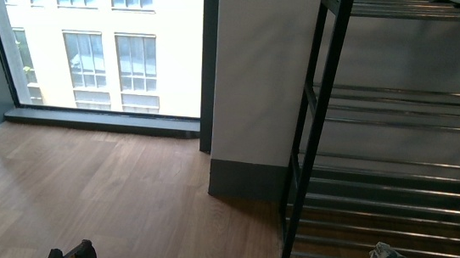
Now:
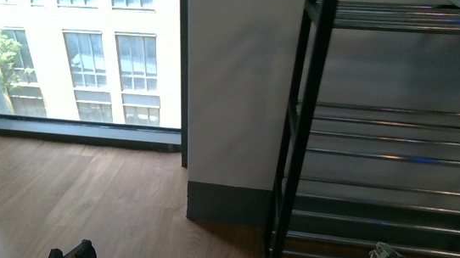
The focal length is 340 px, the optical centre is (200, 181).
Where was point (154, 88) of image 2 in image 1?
[154, 89]
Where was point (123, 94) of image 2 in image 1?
[122, 94]
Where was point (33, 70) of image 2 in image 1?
[33, 71]
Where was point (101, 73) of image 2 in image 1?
[100, 73]
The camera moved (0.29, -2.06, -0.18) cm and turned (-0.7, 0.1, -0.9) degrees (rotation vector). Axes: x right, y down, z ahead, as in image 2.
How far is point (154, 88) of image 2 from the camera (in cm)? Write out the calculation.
Match in image 1: (154, 89)
Lens distortion: small
Without the rotation = (154, 89) rotated by (0.7, -0.1, 0.9) degrees = (155, 84)
Shift in y = 84 - 88 = -4 px, too small to triangulate
Depth by eye ≈ 117.0 cm
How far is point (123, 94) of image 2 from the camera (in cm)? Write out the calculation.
Match in image 1: (122, 94)
Lens distortion: small
Without the rotation = (122, 94) rotated by (0.7, -0.1, 0.9) degrees = (123, 88)
Shift in y = 88 - 94 = -6 px, too small to triangulate
Depth by eye ≈ 120.5 cm
